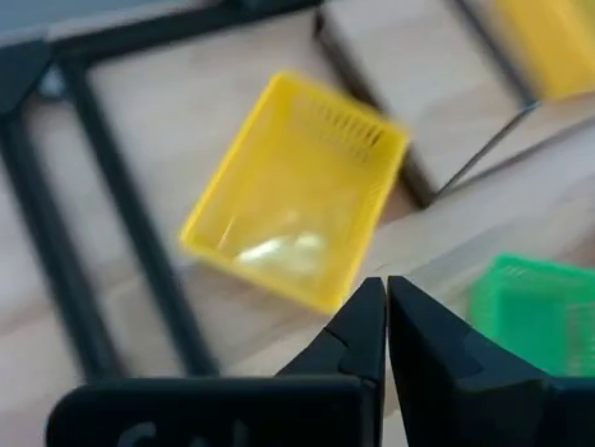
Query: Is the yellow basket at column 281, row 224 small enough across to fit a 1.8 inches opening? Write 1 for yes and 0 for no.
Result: 0
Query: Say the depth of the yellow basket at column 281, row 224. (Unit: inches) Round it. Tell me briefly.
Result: Its depth is about 13 inches.
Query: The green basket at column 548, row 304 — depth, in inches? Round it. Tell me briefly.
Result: Close to 15 inches.
